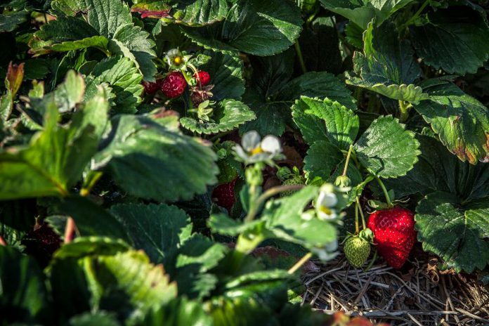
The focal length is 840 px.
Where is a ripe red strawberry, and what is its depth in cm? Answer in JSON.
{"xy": [393, 234], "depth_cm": 60.7}
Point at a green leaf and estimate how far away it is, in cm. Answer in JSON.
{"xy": [108, 280], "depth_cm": 40.0}
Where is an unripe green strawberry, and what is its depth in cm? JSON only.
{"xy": [356, 251], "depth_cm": 59.5}
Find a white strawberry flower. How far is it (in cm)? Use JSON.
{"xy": [258, 147], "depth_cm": 44.5}
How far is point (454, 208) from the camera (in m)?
0.642
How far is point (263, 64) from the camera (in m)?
0.701
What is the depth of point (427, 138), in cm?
66.6
